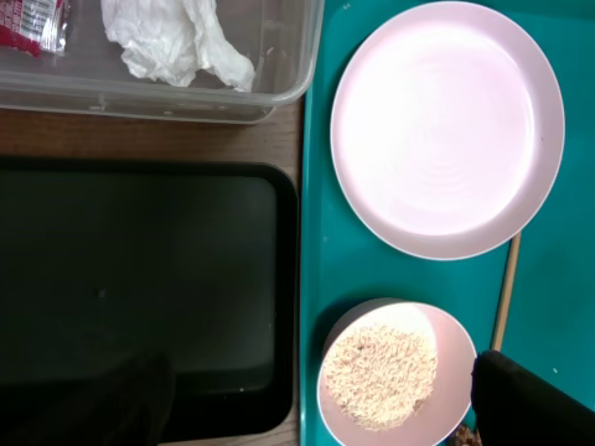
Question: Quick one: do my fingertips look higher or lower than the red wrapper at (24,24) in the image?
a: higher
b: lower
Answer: b

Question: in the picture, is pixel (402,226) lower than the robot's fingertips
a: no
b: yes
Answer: a

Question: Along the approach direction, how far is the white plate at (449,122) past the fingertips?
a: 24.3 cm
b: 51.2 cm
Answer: a

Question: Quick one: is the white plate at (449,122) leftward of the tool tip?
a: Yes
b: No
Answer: b

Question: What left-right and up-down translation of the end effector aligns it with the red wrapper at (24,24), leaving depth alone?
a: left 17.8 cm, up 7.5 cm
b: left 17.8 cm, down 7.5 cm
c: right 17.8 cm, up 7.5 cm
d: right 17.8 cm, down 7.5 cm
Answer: a

